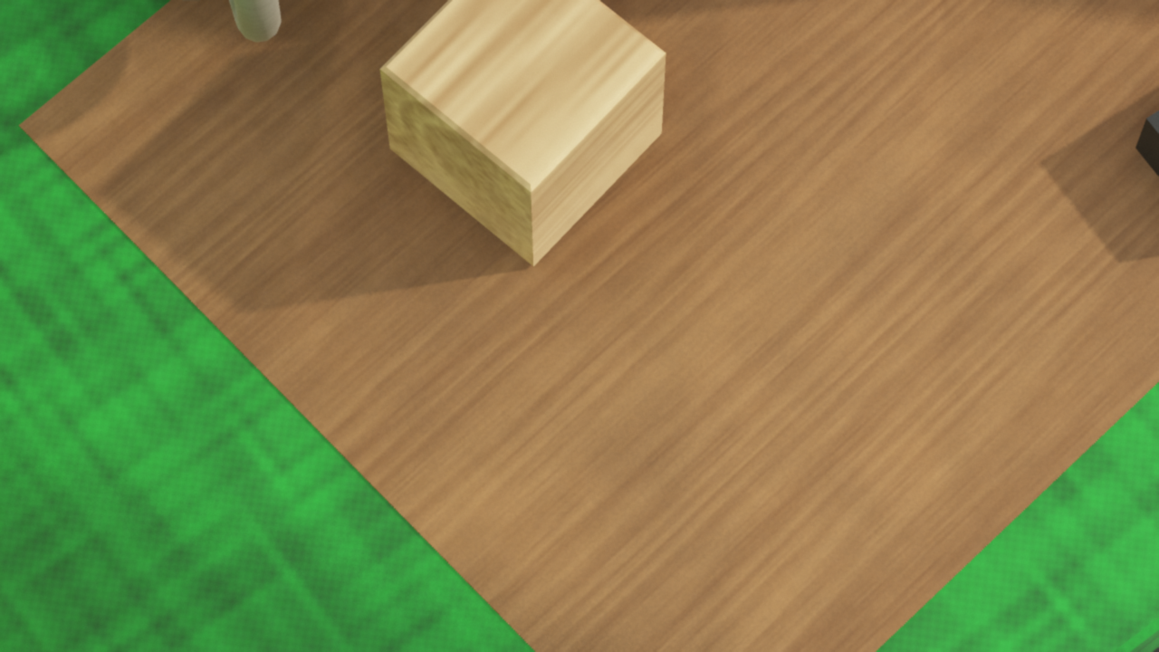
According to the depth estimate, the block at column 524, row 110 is 75 cm from the camera.
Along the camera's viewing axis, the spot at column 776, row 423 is 77 cm out.
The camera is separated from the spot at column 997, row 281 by 79 cm.
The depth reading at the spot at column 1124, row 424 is 77 cm.
